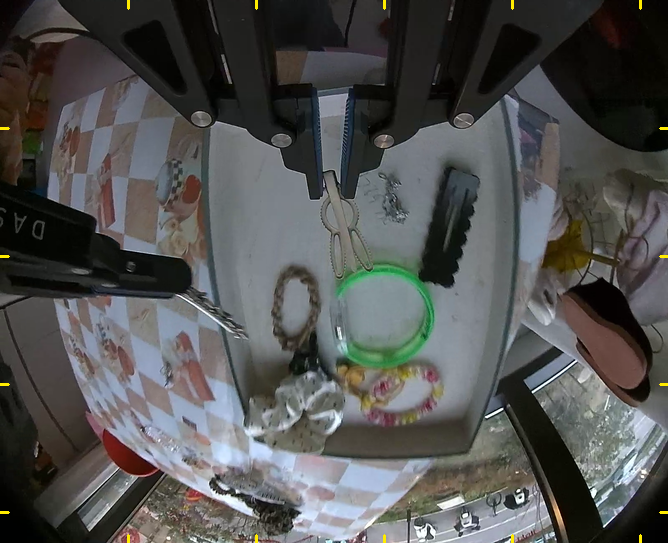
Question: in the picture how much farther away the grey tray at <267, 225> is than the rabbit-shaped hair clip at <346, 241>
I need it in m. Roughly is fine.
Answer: ~0.06 m

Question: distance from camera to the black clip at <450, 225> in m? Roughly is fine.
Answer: ~0.16 m

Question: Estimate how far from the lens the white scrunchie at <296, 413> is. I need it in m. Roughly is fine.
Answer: ~0.19 m

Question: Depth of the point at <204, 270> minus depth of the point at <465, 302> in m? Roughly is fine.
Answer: ~0.04 m

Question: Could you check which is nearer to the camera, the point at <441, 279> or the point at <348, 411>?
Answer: The point at <441, 279>

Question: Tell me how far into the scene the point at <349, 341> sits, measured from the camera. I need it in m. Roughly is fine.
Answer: ~0.19 m

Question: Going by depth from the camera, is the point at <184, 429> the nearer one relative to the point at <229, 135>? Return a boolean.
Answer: False

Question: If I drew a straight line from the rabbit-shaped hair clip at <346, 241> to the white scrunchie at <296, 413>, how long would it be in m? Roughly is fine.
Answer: ~0.15 m

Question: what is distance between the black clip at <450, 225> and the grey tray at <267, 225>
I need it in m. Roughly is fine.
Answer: ~0.13 m

